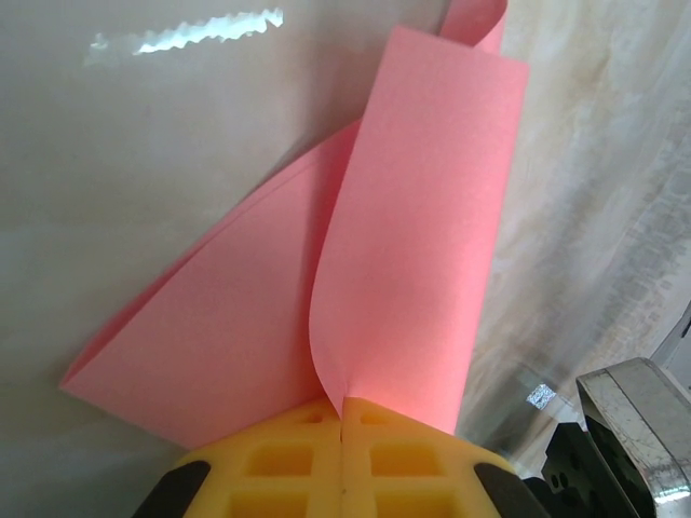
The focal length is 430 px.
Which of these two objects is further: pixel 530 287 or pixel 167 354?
pixel 530 287

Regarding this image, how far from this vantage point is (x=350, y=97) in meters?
0.06

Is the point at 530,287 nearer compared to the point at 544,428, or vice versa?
the point at 530,287

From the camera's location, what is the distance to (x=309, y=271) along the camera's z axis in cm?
6.8

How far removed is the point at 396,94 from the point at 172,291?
0.137 feet

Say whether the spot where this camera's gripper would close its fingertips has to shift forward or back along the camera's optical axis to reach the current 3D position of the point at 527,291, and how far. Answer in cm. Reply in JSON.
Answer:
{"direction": "forward", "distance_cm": 4.8}

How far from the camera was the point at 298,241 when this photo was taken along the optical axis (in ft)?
0.21

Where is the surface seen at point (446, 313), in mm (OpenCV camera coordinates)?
(19, 9, 77)

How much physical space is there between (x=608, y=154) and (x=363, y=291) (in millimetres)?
113

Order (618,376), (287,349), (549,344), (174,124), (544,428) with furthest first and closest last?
1. (544,428)
2. (549,344)
3. (618,376)
4. (287,349)
5. (174,124)

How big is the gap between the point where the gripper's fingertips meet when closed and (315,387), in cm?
1.9

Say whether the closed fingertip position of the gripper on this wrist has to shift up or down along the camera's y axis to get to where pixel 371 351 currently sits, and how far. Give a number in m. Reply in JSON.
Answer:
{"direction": "up", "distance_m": 0.018}

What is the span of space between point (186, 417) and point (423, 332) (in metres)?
0.04

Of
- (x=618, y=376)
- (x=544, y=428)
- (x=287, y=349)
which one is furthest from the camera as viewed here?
(x=544, y=428)

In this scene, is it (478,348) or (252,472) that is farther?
(478,348)

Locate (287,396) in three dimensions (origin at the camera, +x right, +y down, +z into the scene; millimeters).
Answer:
(-9, 24, 76)

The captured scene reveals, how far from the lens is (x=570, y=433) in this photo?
0.551 ft

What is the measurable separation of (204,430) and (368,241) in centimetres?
4.1

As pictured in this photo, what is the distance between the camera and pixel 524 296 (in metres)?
0.14

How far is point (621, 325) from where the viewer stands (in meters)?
0.28

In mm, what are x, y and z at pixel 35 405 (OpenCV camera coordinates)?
(-37, 18, 52)

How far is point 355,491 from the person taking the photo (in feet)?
0.18

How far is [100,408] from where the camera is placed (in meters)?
0.06

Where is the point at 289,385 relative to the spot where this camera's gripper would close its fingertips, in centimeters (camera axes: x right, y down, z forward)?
(-0.9, -1.3, -1.9)

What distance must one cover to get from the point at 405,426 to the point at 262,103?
2.26 inches

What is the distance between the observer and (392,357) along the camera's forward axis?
0.08 metres

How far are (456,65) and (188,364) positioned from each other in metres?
0.06
